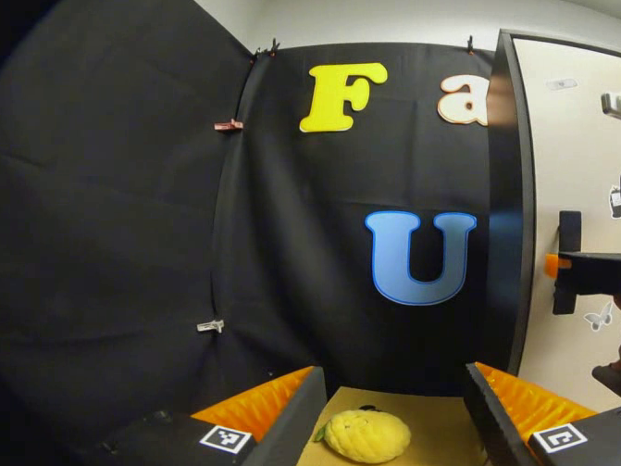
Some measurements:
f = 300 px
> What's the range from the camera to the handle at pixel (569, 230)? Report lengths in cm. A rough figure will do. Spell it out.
twenty-seven centimetres
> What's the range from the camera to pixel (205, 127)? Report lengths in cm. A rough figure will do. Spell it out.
eighty-five centimetres
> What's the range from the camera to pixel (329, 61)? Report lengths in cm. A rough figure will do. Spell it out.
eighty-nine centimetres
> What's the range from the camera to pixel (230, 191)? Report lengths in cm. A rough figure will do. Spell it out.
ninety-three centimetres
